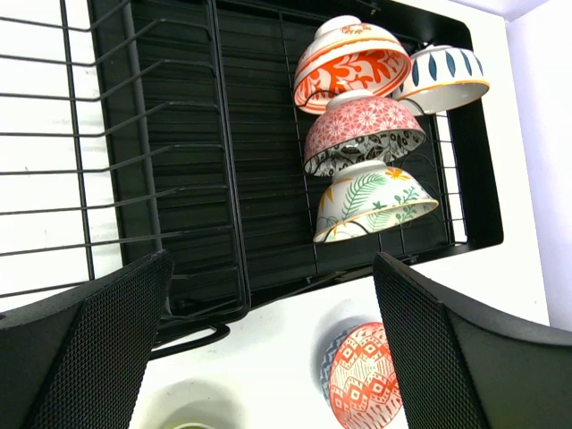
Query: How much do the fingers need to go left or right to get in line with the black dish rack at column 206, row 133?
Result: Close to 0.073 metres left.
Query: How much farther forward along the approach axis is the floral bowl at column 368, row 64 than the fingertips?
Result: 0.280 metres ahead.
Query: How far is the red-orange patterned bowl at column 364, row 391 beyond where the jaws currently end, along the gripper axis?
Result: 0.013 metres forward.
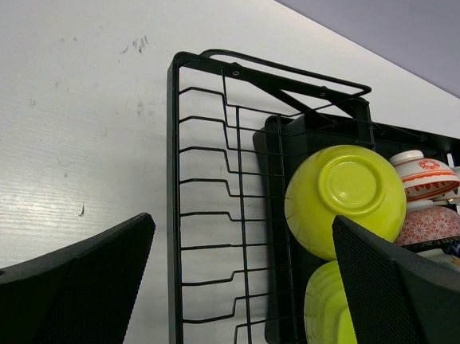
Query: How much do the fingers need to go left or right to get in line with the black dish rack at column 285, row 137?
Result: Close to 0.041 metres right.
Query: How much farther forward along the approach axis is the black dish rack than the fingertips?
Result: 0.199 metres ahead.
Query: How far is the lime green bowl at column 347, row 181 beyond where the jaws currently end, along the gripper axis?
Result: 0.081 metres forward.
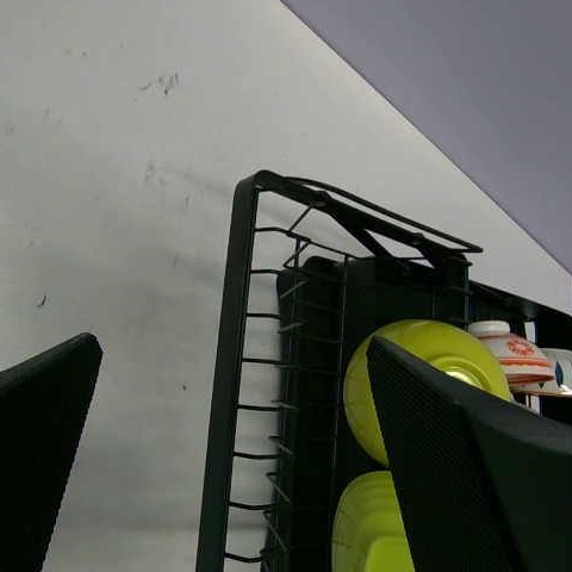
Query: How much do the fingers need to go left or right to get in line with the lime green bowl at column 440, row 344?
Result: Close to 0.121 metres right.
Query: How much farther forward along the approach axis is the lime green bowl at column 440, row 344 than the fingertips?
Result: 0.074 metres ahead.
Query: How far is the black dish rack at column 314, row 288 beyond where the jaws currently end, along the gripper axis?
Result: 0.192 metres forward.
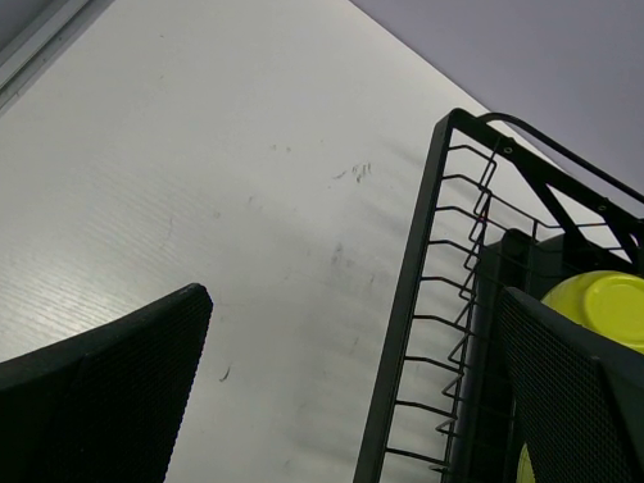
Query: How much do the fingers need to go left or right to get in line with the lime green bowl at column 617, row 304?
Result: Close to 0.156 metres right.
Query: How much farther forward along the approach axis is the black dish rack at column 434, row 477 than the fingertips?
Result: 0.031 metres ahead.
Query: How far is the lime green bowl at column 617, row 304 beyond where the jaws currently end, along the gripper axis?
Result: 0.083 metres forward.
